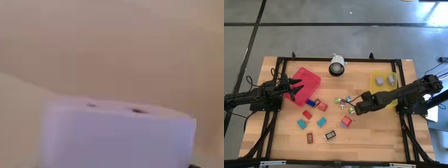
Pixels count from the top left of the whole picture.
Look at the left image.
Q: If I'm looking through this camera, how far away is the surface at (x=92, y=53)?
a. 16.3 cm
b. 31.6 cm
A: a
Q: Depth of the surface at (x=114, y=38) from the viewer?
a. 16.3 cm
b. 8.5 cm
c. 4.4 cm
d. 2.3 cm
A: a
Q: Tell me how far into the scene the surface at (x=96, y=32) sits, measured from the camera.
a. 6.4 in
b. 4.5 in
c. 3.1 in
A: a
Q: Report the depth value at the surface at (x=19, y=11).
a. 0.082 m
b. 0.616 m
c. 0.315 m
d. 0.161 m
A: d
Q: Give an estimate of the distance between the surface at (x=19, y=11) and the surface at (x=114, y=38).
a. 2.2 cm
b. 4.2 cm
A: b
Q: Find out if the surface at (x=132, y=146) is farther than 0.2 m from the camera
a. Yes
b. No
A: b
